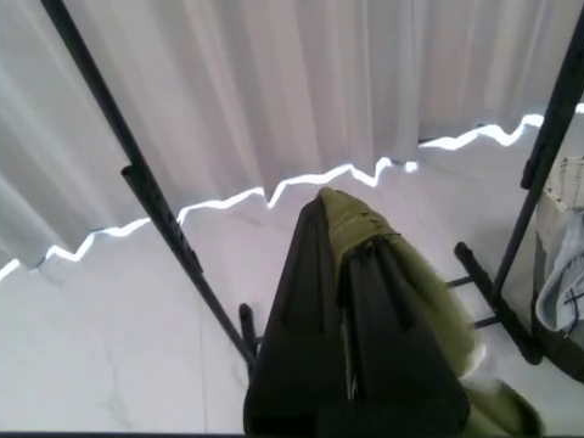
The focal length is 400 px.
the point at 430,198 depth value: 1.4 metres.
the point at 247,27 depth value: 1.1 metres.
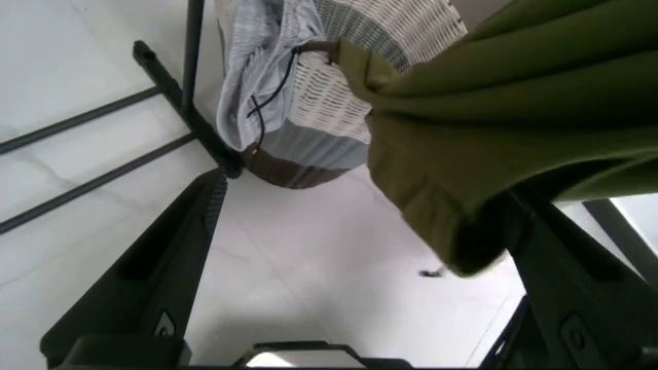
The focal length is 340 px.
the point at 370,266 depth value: 0.9 metres.
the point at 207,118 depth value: 0.8 metres.
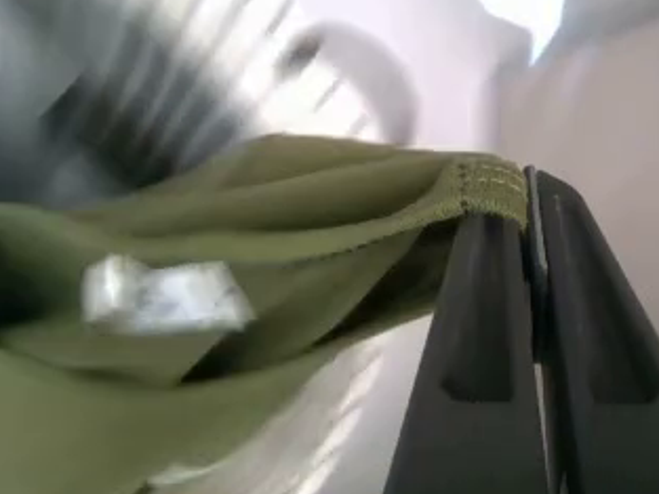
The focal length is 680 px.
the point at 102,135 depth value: 0.9 metres.
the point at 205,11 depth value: 0.6 metres.
